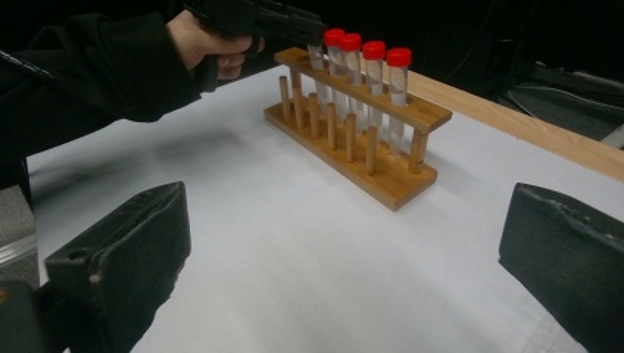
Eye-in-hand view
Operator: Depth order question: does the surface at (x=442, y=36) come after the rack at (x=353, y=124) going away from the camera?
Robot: Yes.
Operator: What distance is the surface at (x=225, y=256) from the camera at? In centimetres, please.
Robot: Approx. 28.6 centimetres.
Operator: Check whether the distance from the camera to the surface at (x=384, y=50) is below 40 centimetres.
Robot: Yes.
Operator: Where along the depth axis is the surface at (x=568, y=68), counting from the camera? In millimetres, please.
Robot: Approx. 1764 millimetres.
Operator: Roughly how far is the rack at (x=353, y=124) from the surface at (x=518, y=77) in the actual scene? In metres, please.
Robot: Approx. 1.687 metres.
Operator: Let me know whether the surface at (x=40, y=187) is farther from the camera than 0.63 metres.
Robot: No.
